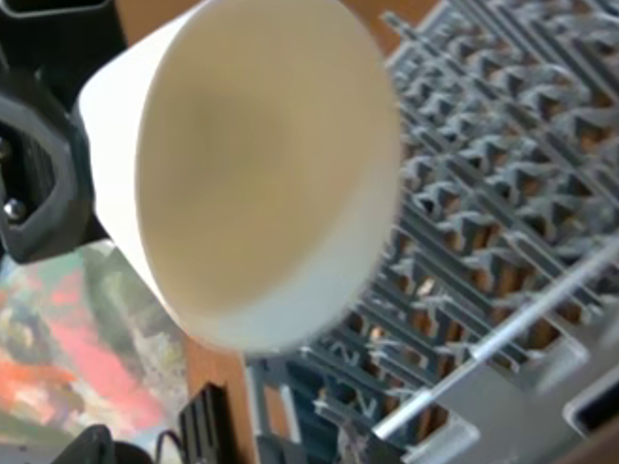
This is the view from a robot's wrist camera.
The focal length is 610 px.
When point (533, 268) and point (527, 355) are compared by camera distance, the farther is point (533, 268).
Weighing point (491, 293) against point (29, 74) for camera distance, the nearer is point (29, 74).
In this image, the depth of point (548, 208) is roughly 45.1 cm.
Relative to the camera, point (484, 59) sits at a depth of 60.9 cm.
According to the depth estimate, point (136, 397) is 105.0 cm from the camera.
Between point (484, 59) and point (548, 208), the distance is 21.5 cm.
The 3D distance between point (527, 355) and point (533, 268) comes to 11.9 cm.
